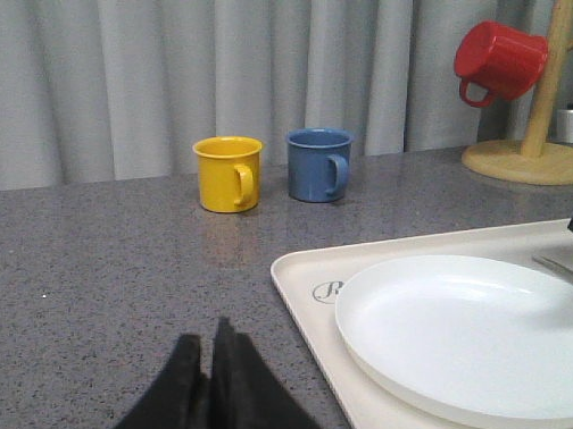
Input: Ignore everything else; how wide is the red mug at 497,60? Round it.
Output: Something like 10 cm.
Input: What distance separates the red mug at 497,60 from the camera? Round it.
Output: 62 cm, roughly.
